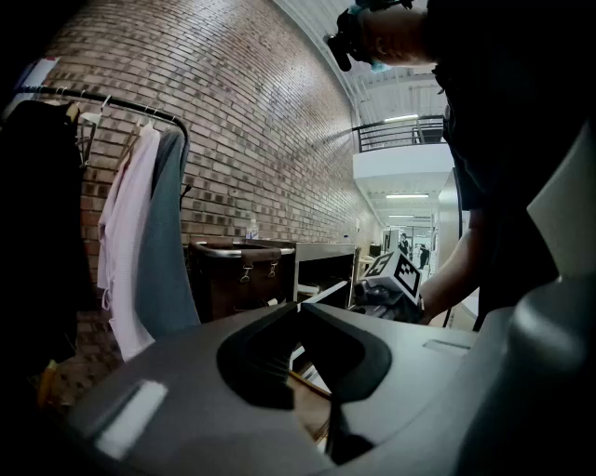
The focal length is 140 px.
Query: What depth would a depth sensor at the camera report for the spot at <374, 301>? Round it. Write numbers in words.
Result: Nineteen centimetres
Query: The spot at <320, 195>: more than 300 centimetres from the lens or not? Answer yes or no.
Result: No
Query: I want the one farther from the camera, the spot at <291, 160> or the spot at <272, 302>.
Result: The spot at <291, 160>
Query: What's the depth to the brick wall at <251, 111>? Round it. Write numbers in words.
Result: Eighty-two centimetres
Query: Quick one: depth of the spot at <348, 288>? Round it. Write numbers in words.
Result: One hundred thirteen centimetres
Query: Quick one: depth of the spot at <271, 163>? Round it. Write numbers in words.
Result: One hundred three centimetres
